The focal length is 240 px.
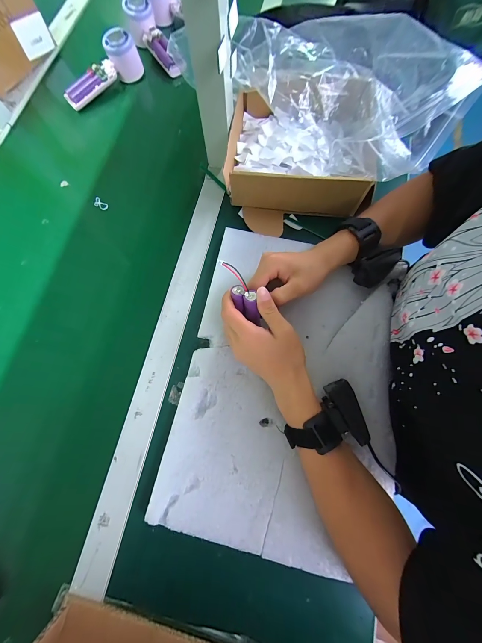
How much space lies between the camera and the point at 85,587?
278 mm

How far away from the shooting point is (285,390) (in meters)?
0.283

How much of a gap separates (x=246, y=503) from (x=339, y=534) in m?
0.102

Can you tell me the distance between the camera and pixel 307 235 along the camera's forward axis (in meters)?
0.387

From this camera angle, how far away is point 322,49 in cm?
32.8

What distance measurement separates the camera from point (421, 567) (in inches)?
9.68

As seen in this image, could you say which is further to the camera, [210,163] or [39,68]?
[39,68]

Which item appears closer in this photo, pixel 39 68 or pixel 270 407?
pixel 270 407

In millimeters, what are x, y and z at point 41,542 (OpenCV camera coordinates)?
(-280, 309, 342)

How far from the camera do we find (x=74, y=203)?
0.608 meters

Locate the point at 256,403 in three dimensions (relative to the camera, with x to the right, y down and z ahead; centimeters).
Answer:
(2.0, 10.9, 32.2)

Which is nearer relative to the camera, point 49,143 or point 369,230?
point 369,230

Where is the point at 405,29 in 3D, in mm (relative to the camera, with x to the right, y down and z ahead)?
(193, -343, 286)

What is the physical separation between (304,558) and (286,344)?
9.59 inches

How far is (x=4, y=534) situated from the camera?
33.0 cm

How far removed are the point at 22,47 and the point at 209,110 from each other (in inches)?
18.20

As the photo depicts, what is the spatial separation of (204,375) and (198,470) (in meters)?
0.113

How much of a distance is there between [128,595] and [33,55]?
0.907 metres

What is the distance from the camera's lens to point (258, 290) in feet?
0.890

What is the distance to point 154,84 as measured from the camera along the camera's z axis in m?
0.504

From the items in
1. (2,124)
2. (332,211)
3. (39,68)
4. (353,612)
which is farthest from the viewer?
(39,68)

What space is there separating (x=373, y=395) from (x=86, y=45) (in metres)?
1.299

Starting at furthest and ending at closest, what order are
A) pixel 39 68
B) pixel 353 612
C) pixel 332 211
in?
pixel 39 68, pixel 332 211, pixel 353 612
